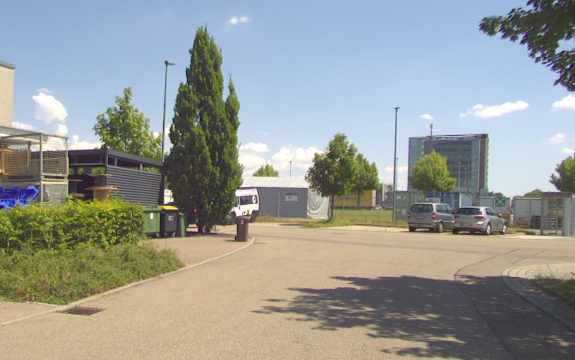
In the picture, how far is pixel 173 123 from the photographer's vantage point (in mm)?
25062

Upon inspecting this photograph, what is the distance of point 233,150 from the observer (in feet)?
82.5

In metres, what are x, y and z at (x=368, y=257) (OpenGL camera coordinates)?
(2.26, -2.17, -16.57)

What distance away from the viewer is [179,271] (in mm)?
11919

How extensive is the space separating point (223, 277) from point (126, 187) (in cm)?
1190

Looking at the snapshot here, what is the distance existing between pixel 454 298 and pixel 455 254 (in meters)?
9.27

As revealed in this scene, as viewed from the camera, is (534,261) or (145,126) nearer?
(534,261)

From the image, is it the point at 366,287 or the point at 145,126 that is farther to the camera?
the point at 145,126

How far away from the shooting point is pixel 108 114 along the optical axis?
3116 centimetres

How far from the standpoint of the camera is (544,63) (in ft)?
36.4

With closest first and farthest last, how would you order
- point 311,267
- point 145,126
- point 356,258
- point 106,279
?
1. point 106,279
2. point 311,267
3. point 356,258
4. point 145,126

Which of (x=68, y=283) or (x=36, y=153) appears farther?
(x=36, y=153)

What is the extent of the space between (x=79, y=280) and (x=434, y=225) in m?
25.2

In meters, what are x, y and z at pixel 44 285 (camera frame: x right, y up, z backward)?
(-3.82, -1.61, -8.18)

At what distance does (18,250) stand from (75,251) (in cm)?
121

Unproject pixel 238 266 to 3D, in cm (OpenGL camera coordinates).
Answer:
(-119, -204, -1337)

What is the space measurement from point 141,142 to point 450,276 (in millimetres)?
21612

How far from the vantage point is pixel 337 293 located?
9.77m

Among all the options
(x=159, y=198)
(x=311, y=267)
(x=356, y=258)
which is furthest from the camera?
(x=159, y=198)

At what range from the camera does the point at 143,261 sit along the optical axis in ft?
35.6

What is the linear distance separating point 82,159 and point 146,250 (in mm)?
11165

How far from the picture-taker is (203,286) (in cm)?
1015

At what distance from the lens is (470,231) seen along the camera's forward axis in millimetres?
30269
